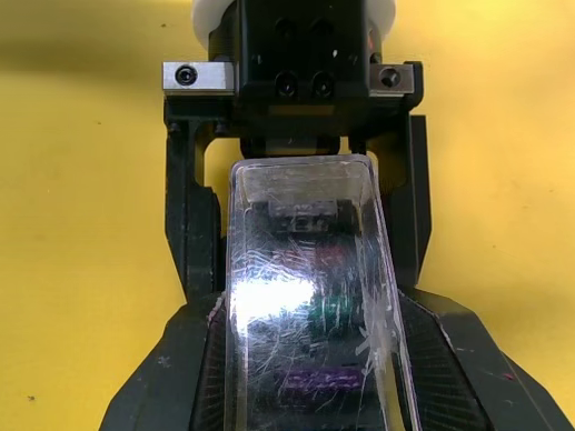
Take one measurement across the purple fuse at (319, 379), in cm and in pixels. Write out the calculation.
Physical size ≈ 1.6 cm
Endpoints: (285, 381), (364, 378)
Apparent size = sqrt((364 - 285)^2 + (381 - 378)^2) = 79 px
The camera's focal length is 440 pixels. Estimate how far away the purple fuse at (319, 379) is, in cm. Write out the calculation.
Distance from the camera = focal length * physical size / apparent size = 440 * 1.6 / 79 = 8.9 cm
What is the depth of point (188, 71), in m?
0.114
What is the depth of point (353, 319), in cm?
9.7
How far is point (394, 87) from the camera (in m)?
0.115
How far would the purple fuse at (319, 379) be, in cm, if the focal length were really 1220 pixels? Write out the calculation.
Distance from the camera = focal length * physical size / apparent size = 1220 * 1.6 / 79 = 24.7 cm
